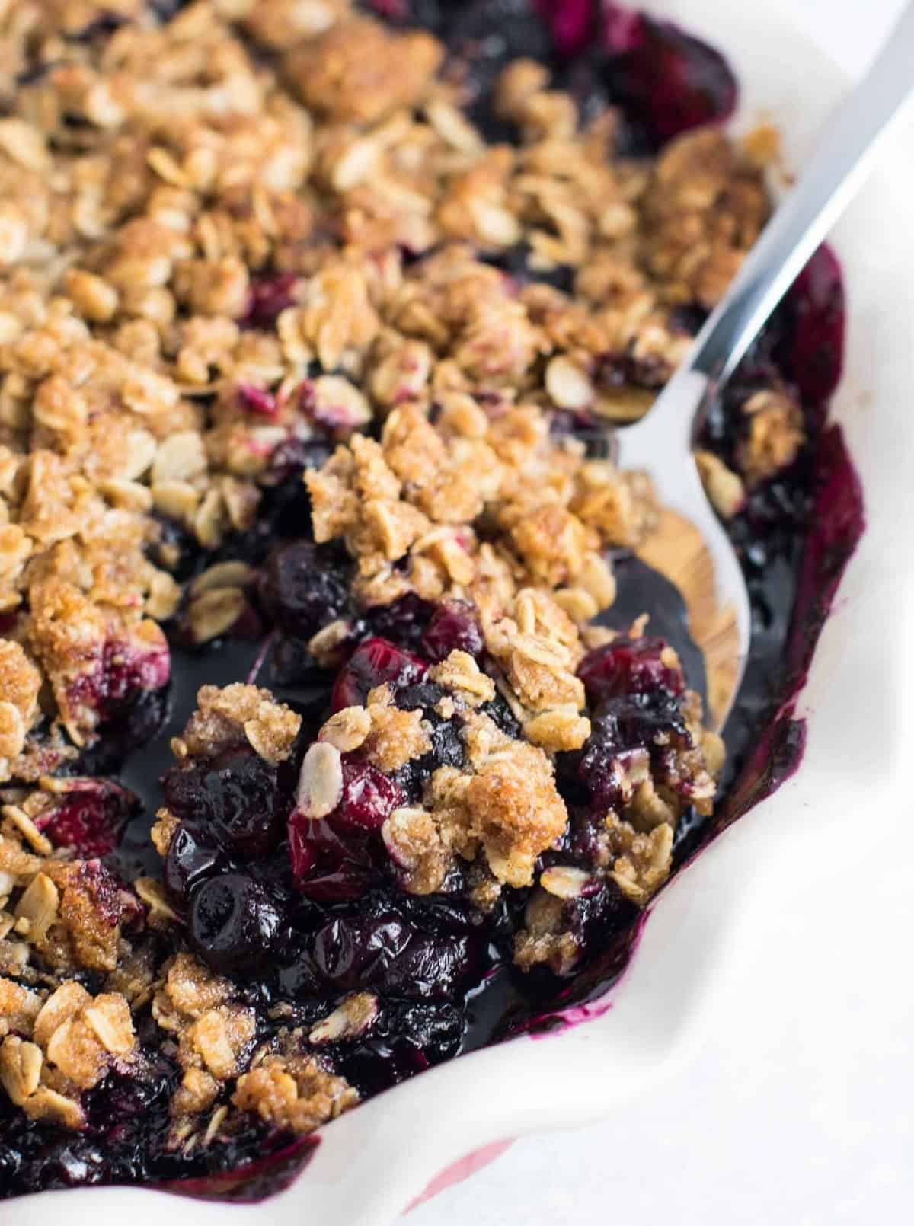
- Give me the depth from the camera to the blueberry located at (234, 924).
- 0.270 metres
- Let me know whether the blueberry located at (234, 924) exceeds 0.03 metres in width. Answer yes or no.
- no
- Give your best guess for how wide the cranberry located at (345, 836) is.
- 0.013 metres
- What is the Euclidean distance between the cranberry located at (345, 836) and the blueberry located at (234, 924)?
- 0.017 metres
